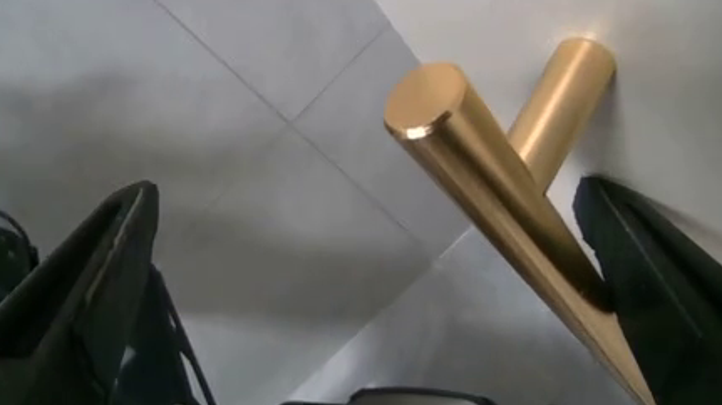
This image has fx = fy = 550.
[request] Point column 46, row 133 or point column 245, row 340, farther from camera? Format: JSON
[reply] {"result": "point column 245, row 340"}
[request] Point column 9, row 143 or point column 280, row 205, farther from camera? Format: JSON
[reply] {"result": "point column 280, row 205"}
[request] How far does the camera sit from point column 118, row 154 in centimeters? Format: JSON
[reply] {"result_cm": 63.3}
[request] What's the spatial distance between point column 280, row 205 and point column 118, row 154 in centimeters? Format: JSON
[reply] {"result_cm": 22.3}
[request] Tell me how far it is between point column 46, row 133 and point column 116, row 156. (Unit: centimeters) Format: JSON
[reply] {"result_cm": 7.8}
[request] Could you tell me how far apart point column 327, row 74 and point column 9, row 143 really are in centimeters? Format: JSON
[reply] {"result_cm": 36.9}
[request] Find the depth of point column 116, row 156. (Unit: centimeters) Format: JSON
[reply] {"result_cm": 63.3}
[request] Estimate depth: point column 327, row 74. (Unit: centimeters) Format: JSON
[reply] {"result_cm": 66.3}
